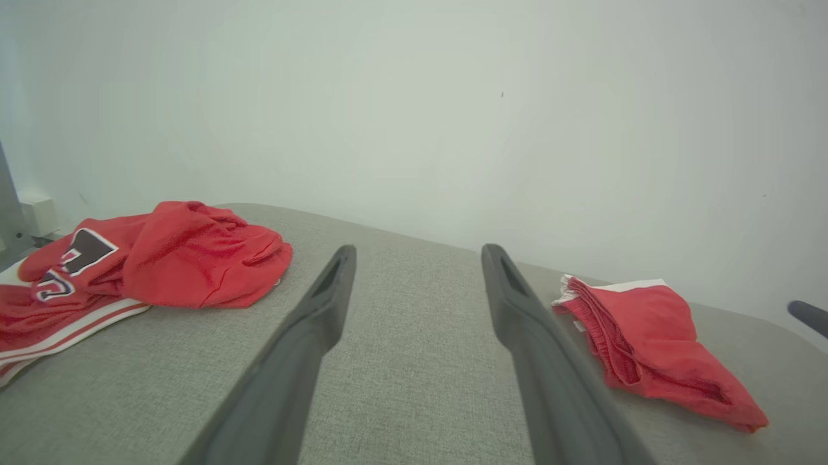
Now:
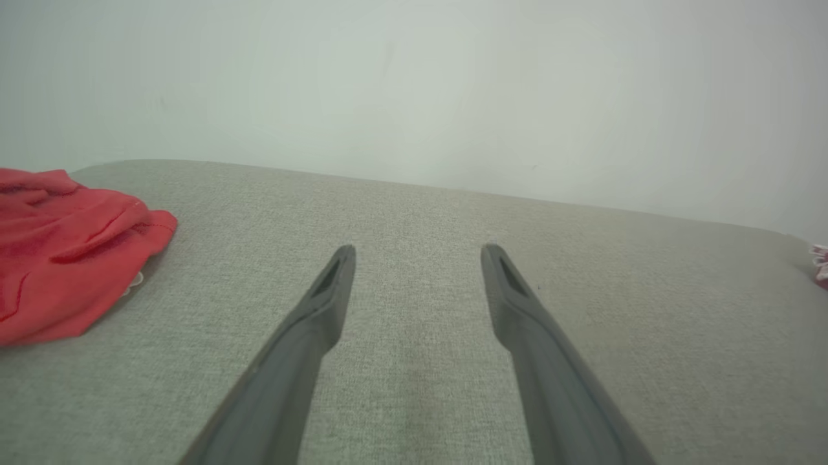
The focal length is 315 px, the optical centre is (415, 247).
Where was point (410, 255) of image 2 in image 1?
[438, 292]
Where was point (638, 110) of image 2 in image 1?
[636, 204]
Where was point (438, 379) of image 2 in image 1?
[448, 363]
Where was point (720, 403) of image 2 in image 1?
[638, 416]
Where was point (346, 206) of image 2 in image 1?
[397, 255]
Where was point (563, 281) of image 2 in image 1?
hidden
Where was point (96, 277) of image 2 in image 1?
[261, 276]
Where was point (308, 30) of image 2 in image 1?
[384, 127]
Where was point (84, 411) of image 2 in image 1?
[254, 345]
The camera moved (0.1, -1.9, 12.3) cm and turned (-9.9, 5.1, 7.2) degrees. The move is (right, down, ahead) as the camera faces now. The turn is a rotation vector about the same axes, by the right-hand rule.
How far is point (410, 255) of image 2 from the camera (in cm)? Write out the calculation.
In image 1: (438, 292)
Lens distortion: small
Corrected for the turn = (438, 292) rotated by (9.9, -5.1, -7.2) degrees = (412, 236)
Disparity in y = 236 - 255 = -19 px
Pixels from centre = 236 - 247 = -11 px
Depth = (focal length * move down - pixels from centre * move ahead) / disparity = (315 * (-1.9) - (-11) * 12.3) / (-19) = (-598.5 - (-135.3)) / (-19) = -463.2 / (-19) = 24.4 cm
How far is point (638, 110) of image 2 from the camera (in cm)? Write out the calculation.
In image 1: (636, 204)
Lens distortion: small
Corrected for the turn = (636, 204) rotated by (9.9, -5.1, -7.2) degrees = (595, 125)
Disparity in x = 595 - 638 = -43 px
Pixels from centre = 595 - 415 = 180 px
Depth = (focal length * move right - pixels from centre * move ahead) / disparity = (315 * 0.1 - 180 * 12.3) / (-43) = (31.5 - 2214) / (-43) = -2182.5 / (-43) = 50.8 cm
